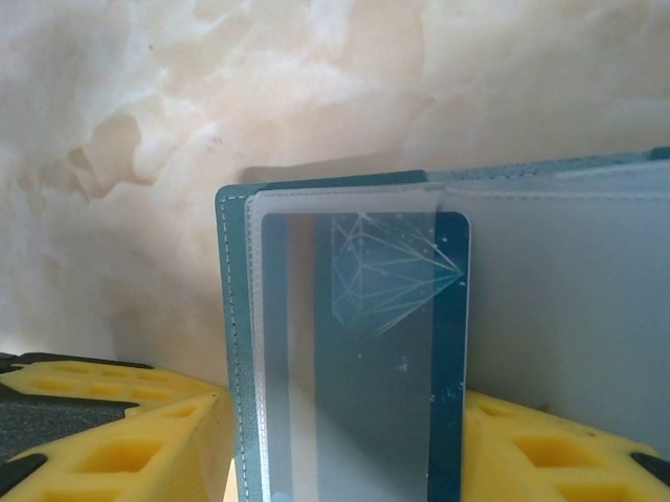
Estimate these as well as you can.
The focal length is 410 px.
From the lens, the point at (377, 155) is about 10.4 cm away.
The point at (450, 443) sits 8.5 cm from the camera.
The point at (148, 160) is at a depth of 13.8 cm.
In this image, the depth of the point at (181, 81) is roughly 12.8 cm.
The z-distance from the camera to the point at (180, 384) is 12.9 cm.
